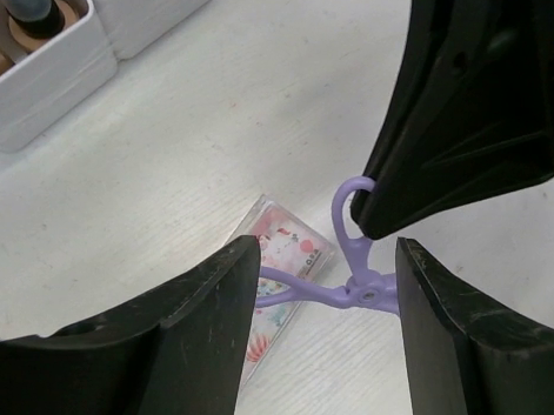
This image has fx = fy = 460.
After rotating the frame by 180°, which direction from the pink-printed packet at <279, 262>, left or right, would you look to find the dark-capped bottle at <27, 4>? right
Which way, right or left, should the view swing so the shot moves off the dark-capped bottle at <27, 4> and onto the pink-printed packet at <279, 262>? right
Pushing it away from the image centre, which direction does the white box at <115, 21> go: right or left? left
